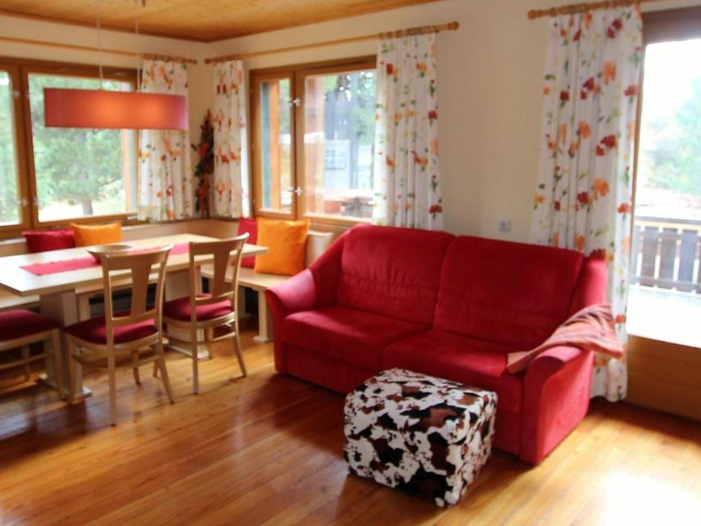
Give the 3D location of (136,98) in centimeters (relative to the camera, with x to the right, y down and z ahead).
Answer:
(-125, -96, 335)

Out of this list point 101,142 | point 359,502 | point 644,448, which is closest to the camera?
point 359,502

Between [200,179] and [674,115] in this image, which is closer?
[674,115]

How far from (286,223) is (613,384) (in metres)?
2.70

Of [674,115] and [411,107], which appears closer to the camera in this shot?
[674,115]

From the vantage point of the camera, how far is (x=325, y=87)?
16.5ft

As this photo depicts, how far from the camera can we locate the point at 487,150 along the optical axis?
13.5 ft

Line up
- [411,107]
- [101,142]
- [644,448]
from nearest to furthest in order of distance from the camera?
[644,448] < [411,107] < [101,142]

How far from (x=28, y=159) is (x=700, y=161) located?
467cm

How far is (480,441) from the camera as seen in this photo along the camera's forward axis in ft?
9.41

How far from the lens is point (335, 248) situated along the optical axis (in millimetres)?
4434

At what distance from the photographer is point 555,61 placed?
367 cm

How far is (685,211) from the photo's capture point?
3.53 meters

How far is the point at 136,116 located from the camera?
336 centimetres

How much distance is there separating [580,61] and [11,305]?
392 centimetres

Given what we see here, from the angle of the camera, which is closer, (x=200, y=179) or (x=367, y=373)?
(x=367, y=373)

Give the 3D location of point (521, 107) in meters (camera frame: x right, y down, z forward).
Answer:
(1.11, -1.03, 3.94)

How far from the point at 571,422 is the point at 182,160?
3.99 metres

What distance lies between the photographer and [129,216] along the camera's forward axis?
5.37m

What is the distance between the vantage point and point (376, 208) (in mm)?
4544

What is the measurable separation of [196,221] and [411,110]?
2614mm

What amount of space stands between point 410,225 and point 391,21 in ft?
5.13

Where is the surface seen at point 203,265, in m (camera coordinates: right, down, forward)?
(-1.14, 0.02, 4.52)
